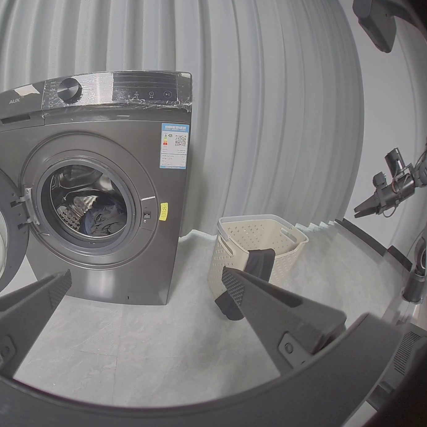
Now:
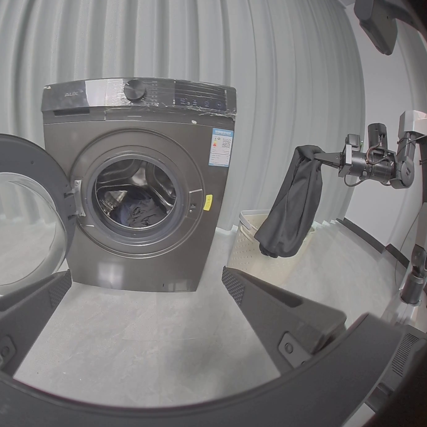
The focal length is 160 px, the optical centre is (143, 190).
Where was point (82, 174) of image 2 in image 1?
[31, 182]
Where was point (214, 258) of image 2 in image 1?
[194, 267]
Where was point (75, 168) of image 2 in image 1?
[23, 176]
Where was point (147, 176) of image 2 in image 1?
[113, 180]
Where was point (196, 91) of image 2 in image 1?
[138, 82]
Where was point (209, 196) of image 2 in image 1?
[164, 205]
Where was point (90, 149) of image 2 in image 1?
[35, 156]
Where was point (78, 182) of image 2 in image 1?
[29, 190]
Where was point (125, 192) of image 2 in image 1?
[94, 197]
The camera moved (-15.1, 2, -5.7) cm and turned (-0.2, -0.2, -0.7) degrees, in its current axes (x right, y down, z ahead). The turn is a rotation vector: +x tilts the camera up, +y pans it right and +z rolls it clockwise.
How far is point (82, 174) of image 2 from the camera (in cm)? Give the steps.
Same point in image 1: (31, 182)
Lens distortion: too large to triangulate
Estimated depth ≈ 50.0 cm
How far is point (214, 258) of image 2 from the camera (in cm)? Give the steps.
Same point in image 1: (194, 267)
Lens distortion: too large to triangulate
Estimated depth ≈ 89.4 cm
